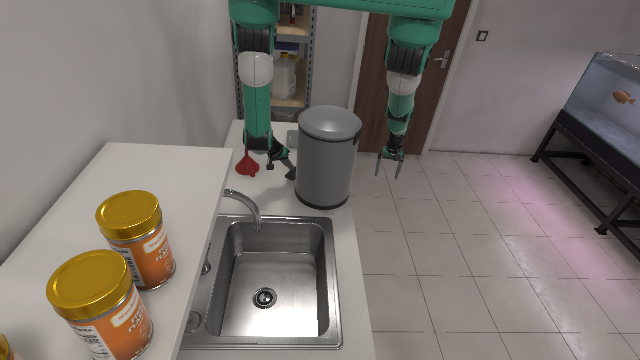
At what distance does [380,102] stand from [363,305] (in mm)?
2360

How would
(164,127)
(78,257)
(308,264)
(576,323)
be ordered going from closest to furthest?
(78,257) → (164,127) → (308,264) → (576,323)

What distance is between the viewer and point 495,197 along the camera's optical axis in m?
3.061

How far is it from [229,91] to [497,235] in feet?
7.539

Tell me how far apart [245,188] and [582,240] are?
110.17 inches

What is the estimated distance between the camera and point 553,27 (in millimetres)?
2849

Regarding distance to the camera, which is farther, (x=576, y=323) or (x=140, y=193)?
(x=576, y=323)

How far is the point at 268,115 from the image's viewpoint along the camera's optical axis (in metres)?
0.987

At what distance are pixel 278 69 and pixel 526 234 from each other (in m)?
2.337

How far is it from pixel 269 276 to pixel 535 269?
6.914 feet

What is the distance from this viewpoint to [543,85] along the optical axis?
3.178 m

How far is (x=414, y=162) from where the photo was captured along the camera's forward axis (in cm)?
339.8

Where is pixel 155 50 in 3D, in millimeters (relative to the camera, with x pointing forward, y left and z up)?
(849, 419, 330)

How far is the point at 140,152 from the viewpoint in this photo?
623 millimetres

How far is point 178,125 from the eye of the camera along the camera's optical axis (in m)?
1.041

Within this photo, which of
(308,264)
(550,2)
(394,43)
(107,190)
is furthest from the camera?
(550,2)

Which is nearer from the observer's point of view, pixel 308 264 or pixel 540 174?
pixel 308 264

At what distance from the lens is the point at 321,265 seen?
4.200ft

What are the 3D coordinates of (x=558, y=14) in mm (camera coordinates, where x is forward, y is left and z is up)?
(2786, -1992, 1383)

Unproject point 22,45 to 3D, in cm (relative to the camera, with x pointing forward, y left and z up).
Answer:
(43.8, 39.1, 17.7)

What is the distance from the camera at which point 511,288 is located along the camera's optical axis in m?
2.286

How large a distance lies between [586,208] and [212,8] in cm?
346.9
